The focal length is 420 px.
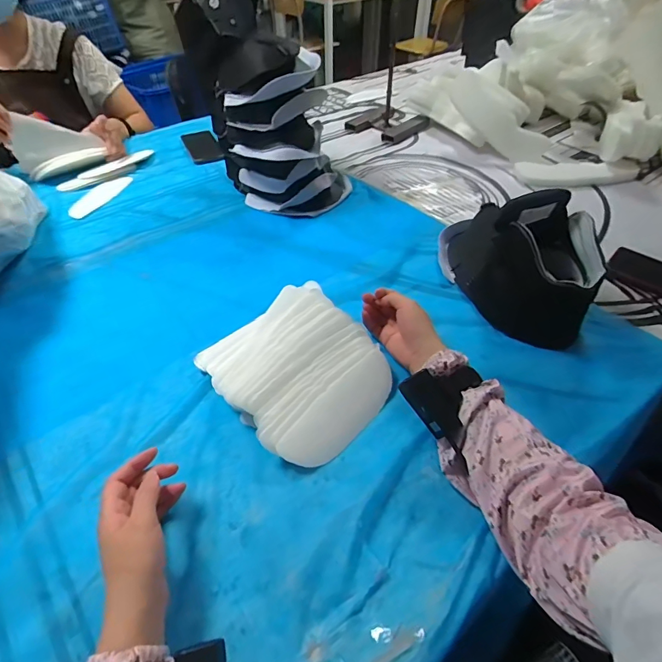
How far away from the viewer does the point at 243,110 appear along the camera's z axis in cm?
73.5

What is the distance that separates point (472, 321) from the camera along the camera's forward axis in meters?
0.605

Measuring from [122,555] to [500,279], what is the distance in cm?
52.7

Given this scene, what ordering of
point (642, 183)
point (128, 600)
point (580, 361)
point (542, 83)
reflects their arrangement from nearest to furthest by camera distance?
point (128, 600) < point (580, 361) < point (642, 183) < point (542, 83)

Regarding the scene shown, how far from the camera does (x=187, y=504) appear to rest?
1.415ft

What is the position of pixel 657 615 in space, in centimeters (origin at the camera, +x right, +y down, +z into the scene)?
(19.2, 16.7, 24.8)

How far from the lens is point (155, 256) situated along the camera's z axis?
0.722 metres

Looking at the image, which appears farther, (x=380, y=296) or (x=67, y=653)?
(x=380, y=296)

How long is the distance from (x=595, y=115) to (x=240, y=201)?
0.785m

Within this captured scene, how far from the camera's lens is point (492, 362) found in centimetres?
56.7

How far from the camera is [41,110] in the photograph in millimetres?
1119

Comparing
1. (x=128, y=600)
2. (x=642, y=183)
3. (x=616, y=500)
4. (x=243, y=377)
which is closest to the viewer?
(x=128, y=600)

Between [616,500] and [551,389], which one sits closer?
[616,500]

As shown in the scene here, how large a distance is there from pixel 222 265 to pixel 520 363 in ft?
1.600

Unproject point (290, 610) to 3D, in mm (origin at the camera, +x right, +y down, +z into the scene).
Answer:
(-35, 240, 364)

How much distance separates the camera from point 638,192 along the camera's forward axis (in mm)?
779

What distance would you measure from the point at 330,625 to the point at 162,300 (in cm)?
48.8

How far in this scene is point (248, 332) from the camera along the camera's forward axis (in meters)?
0.549

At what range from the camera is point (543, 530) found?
36.0 cm

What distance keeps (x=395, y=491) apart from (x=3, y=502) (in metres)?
0.405

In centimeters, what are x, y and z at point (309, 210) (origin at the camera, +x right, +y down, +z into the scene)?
(-4.1, -23.5, 82.6)

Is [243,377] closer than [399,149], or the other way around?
[243,377]

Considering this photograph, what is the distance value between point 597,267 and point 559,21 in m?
0.847
